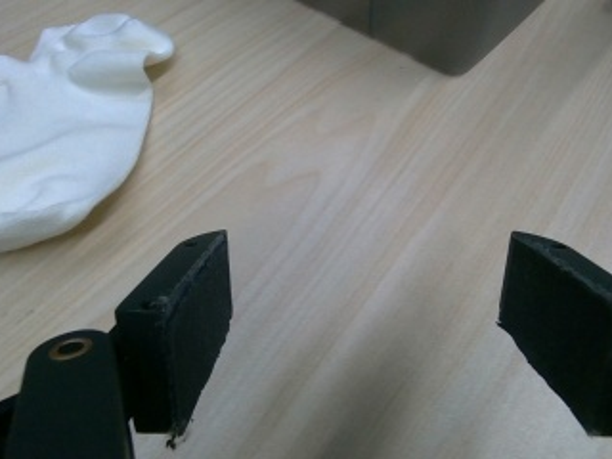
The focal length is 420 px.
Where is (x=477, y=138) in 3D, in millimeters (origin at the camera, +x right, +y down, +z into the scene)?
(77, -41, 182)

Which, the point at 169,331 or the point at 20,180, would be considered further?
the point at 20,180

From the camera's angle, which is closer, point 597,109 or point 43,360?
point 43,360

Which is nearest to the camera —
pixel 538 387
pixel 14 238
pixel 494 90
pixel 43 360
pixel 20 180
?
pixel 43 360

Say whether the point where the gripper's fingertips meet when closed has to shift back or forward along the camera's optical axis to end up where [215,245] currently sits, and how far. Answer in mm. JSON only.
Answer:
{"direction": "back", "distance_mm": 23}

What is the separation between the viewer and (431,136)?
0.184m

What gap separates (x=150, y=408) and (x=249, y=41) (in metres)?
0.201

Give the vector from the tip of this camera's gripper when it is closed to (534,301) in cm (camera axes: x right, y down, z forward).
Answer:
(3.1, 0.7, -2.9)

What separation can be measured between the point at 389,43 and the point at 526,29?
80 millimetres

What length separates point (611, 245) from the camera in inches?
6.02

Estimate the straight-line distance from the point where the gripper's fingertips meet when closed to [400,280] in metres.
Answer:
0.043

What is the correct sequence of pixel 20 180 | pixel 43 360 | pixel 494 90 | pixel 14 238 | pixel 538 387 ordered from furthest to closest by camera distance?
pixel 494 90, pixel 20 180, pixel 14 238, pixel 538 387, pixel 43 360

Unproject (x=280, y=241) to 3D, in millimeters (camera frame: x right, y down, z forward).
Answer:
(-10, 5, 160)

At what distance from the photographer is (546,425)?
124 millimetres

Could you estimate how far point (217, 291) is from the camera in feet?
0.290

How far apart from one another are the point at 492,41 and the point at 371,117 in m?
0.077

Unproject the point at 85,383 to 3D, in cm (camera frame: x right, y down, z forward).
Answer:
(-3.0, 2.1, 5.9)

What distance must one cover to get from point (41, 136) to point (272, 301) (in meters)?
0.129

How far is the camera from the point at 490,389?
130 mm

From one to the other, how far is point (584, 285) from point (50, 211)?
0.158 m

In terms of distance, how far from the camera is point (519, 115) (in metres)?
0.189

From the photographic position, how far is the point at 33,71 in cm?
20.2

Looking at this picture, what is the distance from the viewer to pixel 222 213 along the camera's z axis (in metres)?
0.168

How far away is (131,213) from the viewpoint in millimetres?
170

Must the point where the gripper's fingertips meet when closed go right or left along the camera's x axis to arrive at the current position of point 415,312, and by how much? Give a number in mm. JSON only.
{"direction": "right", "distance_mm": 22}

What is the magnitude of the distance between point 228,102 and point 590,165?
16.6 cm

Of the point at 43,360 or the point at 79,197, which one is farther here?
the point at 79,197
